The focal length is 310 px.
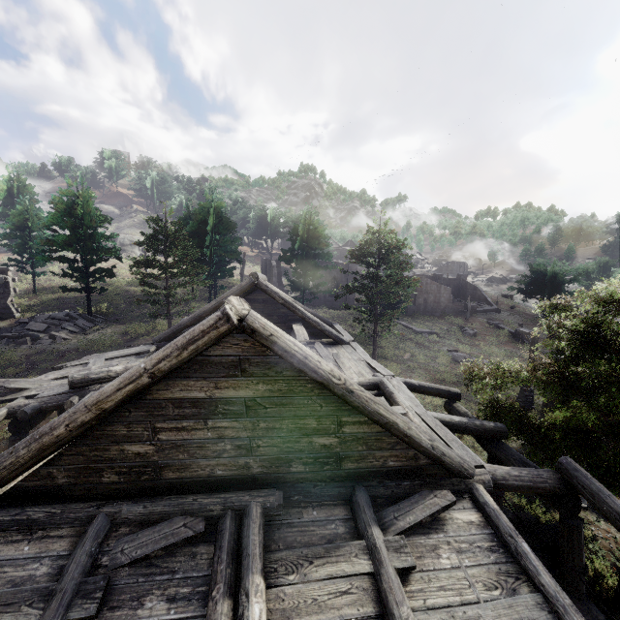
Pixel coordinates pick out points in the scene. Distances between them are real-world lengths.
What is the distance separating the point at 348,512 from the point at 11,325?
98.7 ft

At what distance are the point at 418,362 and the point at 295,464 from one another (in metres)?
22.4

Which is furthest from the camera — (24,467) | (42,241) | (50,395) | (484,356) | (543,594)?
(484,356)

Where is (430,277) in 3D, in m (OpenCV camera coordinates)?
(22.03, -5.93, 56.62)

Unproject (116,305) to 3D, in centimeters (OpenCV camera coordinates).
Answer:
(-1913, -43, 3069)

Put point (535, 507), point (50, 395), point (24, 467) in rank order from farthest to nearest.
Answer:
point (535, 507), point (50, 395), point (24, 467)

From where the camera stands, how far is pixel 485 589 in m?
4.30

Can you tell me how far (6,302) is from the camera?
82.5 feet

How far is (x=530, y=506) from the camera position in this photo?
38.9 feet

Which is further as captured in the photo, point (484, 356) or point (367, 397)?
point (484, 356)

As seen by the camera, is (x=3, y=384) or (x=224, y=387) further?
(x=3, y=384)

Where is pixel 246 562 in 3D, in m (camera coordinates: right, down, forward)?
(-0.86, 3.41, 4.18)

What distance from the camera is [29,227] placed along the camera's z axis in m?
29.0

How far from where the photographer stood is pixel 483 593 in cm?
425

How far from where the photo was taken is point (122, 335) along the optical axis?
23906 millimetres

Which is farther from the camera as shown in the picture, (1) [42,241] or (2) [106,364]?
(1) [42,241]

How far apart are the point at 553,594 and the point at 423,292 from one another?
146 feet

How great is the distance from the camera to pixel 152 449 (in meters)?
4.95

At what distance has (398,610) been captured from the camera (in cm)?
386

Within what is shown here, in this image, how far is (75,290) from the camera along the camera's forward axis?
24.8m

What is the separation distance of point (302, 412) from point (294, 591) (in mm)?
2273

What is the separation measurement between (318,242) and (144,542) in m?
28.3

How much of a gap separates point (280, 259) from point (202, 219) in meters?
8.81
